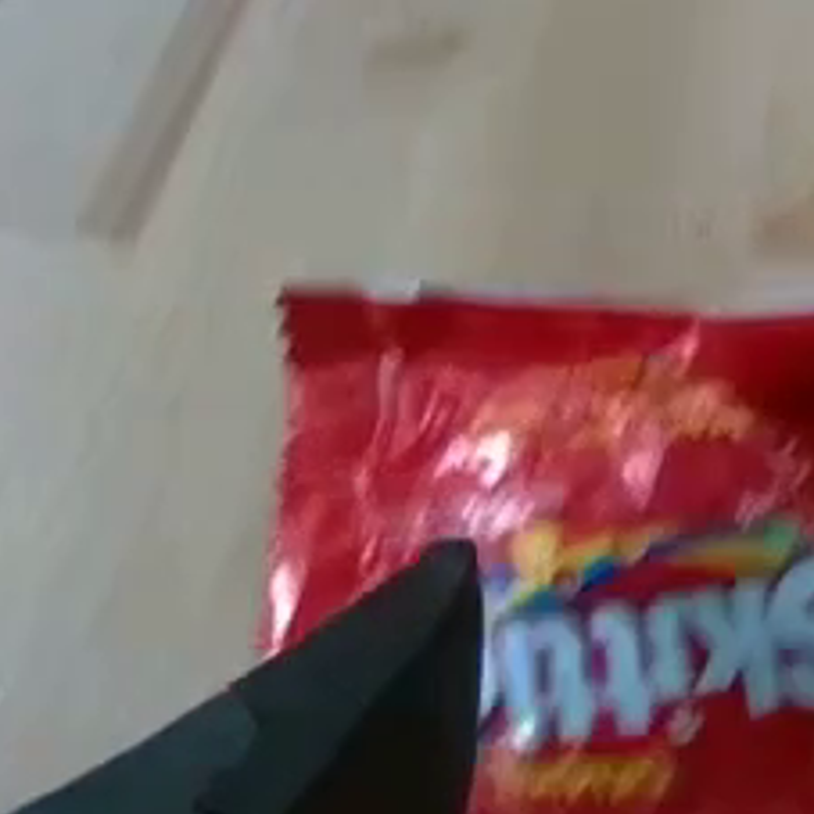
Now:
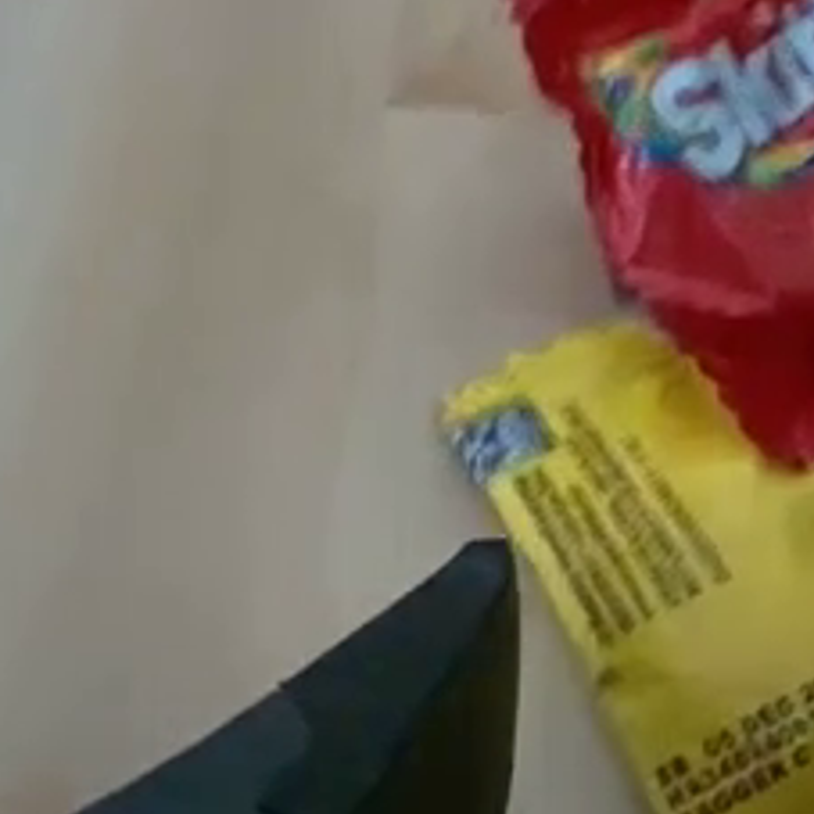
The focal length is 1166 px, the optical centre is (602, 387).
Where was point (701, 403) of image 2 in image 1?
out of view
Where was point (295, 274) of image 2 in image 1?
hidden
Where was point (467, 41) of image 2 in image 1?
out of view
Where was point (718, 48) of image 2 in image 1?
out of view
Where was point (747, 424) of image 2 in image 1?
out of view
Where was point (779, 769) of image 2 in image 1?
out of view
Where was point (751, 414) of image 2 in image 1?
out of view
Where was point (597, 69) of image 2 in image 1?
out of view
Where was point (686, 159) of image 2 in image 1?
out of view
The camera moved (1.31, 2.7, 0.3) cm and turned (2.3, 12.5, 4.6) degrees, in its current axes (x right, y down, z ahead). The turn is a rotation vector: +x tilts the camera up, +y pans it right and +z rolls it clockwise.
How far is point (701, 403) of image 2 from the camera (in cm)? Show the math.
In image 1: out of view, so can't triangulate
Depth ~ 13.2 cm
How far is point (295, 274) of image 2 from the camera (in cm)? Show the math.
In image 1: hidden, so can't triangulate
Depth ~ 14.5 cm
